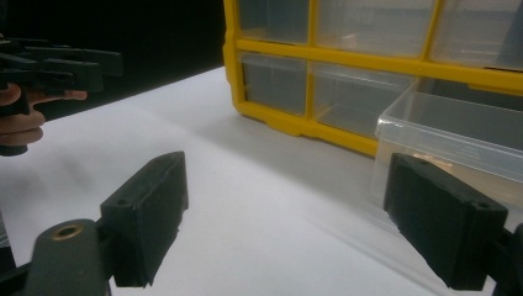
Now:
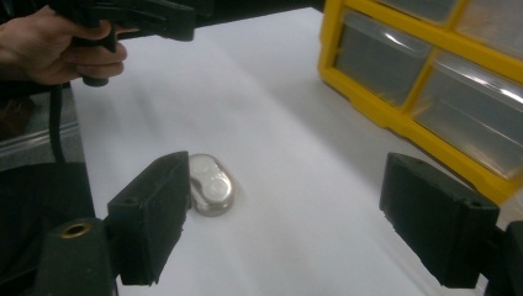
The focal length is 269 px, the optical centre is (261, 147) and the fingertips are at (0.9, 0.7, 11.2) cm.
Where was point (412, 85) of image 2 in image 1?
[306, 95]
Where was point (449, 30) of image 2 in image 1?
[311, 46]
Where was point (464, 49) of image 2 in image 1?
[327, 56]
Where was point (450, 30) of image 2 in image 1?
[312, 46]
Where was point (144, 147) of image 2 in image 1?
[76, 203]
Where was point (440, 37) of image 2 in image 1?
[308, 52]
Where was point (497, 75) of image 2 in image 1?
[355, 68]
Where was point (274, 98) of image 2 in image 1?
[200, 136]
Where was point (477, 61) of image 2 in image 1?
[338, 61]
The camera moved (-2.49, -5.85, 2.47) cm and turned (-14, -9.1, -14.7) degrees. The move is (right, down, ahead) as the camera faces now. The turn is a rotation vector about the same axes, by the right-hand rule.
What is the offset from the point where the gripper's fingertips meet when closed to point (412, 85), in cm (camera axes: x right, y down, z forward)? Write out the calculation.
Same point in image 1: (306, 95)
Lens distortion: small
With the camera's turn undone = (306, 95) rotated by (14, 9.1, 14.7) degrees = (379, 40)
Shift in y = 40 - 85 = -45 px
Pixels from centre = 40 - 147 = -107 px
Depth = (focal length * move down - pixels from centre * move ahead) / shift = (269 * (-5.85) - (-107) * 2.47) / (-45) = (-1573.65 - (-264.29)) / (-45) = -1309.36 / (-45) = 29.1 cm
Right of the camera: about 16.5 cm
Down from the camera: about -6.8 cm
Offset = (right, down, depth) - fingertips = (16.5, -6.8, 29.1) - (0.9, 0.7, 11.2) = (15.6, -7.5, 17.9) cm
If I closed now, would that point be between the fingertips? no
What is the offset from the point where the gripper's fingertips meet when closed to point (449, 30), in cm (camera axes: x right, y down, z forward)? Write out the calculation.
Same point in image 1: (311, 46)
Lens distortion: small
With the camera's turn undone = (311, 46) rotated by (14, 9.1, 14.7) degrees = (405, -20)
Shift in y = -20 - 30 = -50 px
Pixels from centre = -20 - 147 = -167 px
Depth = (focal length * move down - pixels from centre * move ahead) / shift = (269 * (-5.85) - (-167) * 2.47) / (-50) = (-1573.65 - (-412.49)) / (-50) = -1161.16 / (-50) = 23.2 cm
Right of the camera: about 16.4 cm
Down from the camera: about -10.3 cm
Offset = (right, down, depth) - fingertips = (16.4, -10.3, 23.2) - (0.9, 0.7, 11.2) = (15.5, -11.0, 12.0) cm
If I closed now, would that point be between the fingertips? no
